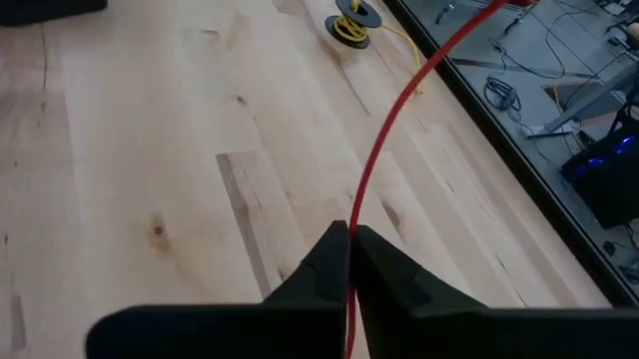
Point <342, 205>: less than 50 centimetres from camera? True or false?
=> True.
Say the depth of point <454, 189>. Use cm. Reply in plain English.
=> Along the camera's viewing axis, point <454, 189> is 34.8 centimetres out.
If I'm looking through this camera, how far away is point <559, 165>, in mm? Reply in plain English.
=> Point <559, 165> has a depth from the camera of 2174 millimetres.
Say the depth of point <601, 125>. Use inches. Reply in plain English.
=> From the viewpoint of this photo, point <601, 125> is 101.1 inches away.
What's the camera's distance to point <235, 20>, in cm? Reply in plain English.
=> Point <235, 20> has a depth from the camera of 35.7 centimetres.
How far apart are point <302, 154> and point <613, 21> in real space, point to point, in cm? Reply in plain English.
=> The distance separating point <302, 154> and point <613, 21> is roughly 595.0 centimetres.
